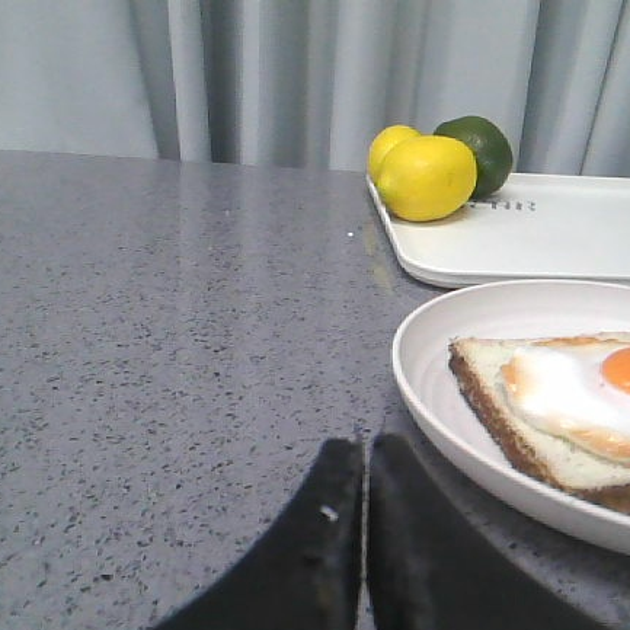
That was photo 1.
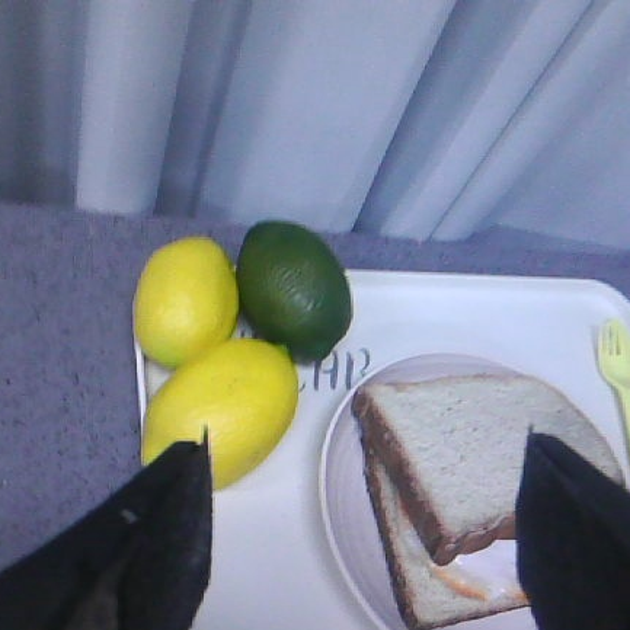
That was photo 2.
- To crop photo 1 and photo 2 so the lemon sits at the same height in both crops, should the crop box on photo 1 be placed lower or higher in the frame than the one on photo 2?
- higher
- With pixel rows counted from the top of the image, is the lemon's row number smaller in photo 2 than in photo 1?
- no
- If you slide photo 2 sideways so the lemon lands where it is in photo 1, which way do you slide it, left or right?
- right
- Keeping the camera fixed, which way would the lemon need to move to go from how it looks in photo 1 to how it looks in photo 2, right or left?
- left
